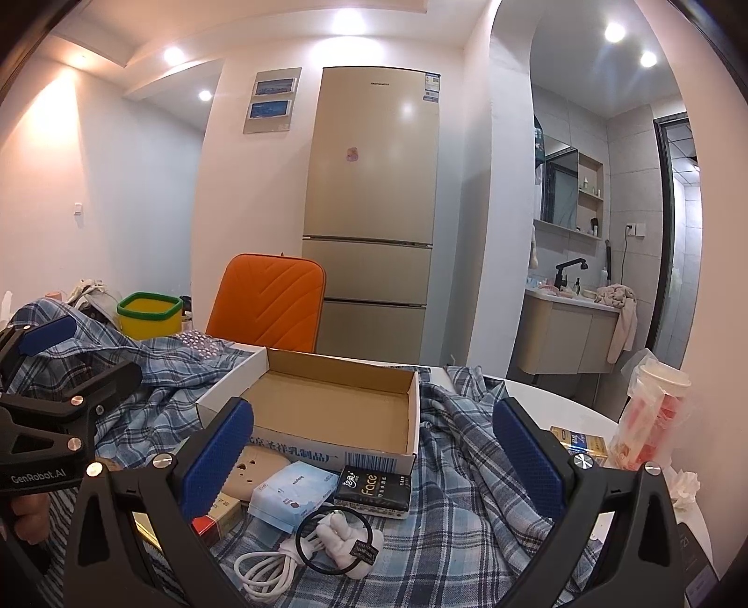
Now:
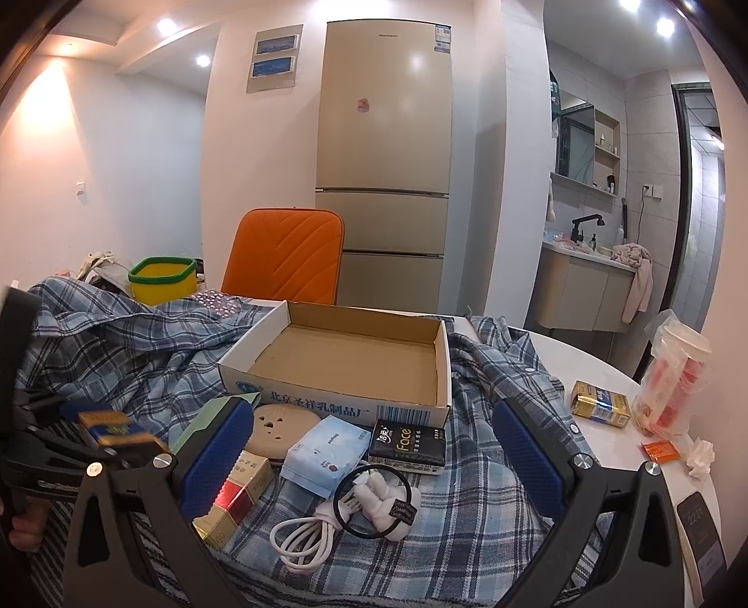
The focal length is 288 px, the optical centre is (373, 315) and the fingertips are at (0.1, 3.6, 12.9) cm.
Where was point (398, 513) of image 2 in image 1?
[358, 553]
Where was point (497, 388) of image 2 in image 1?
[466, 437]
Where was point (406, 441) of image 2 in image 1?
[371, 487]
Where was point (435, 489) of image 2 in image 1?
[399, 533]
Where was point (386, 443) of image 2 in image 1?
[351, 487]
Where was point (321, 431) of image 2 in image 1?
[287, 473]
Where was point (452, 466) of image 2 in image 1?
[417, 512]
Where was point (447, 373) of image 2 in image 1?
[416, 423]
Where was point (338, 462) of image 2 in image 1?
[301, 500]
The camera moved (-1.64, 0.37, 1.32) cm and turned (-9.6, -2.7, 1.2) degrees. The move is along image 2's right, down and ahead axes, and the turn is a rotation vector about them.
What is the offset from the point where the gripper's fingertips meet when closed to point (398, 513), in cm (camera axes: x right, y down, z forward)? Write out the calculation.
Same point in image 1: (358, 553)
Lens distortion: too large to triangulate
Depth by eye ≈ 16.1 cm
Right of the camera ≈ 1.7 cm
Down from the camera ≈ 13.4 cm
From the fingertips = (right, down, depth) − fingertips = (1.7, 13.4, 16.1) − (0.1, 3.6, 12.9) = (1.6, 9.8, 3.2) cm
If I closed now, would that point be between the fingertips? no
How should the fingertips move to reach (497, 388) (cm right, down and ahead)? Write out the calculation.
Same point in image 1: (466, 437)
Lens distortion: too large to triangulate
Depth by eye ≈ 28.6 cm
Right of the camera ≈ 13.4 cm
Down from the camera ≈ 7.9 cm
From the fingertips = (right, down, depth) − fingertips = (13.4, 7.9, 28.6) − (0.1, 3.6, 12.9) = (13.3, 4.3, 15.7) cm
If I closed now, would that point be between the fingertips? no
